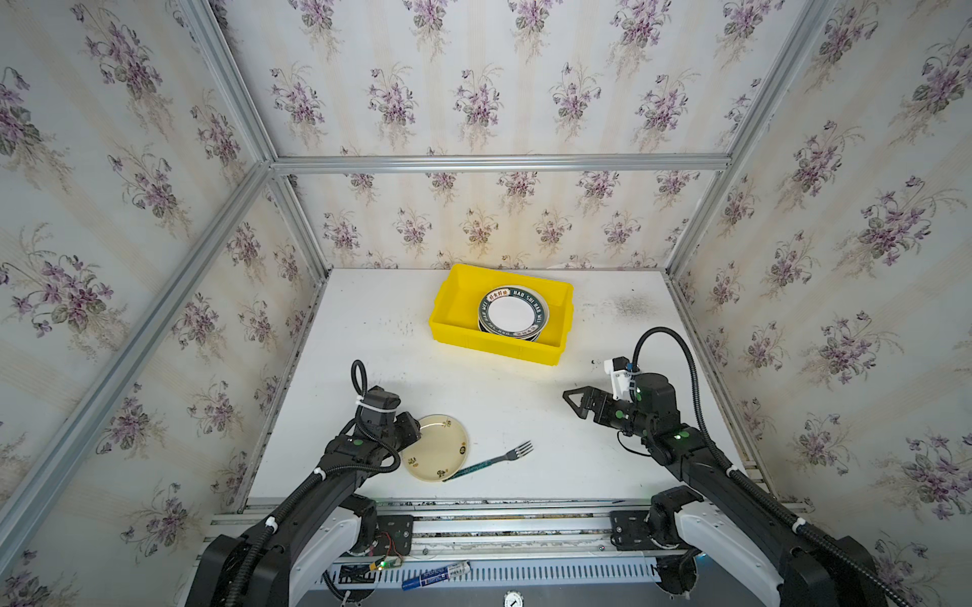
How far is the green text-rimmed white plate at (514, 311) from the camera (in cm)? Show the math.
Edge pixels: (480, 304), (549, 318)
Actual size ~ 19.6 cm
Size in pixels = sqrt((549 - 480)**2 + (318 - 304)**2) = 70 px
Focal length ~ 370 px
Distance from the camera = focal length * actual size / size in pixels = 370 * 19.6 / 70 = 103.6 cm
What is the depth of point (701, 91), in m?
0.882
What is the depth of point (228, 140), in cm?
82.9
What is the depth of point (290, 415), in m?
0.935
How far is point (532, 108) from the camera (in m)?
0.927
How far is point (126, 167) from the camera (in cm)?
59.7
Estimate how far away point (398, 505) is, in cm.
80.5
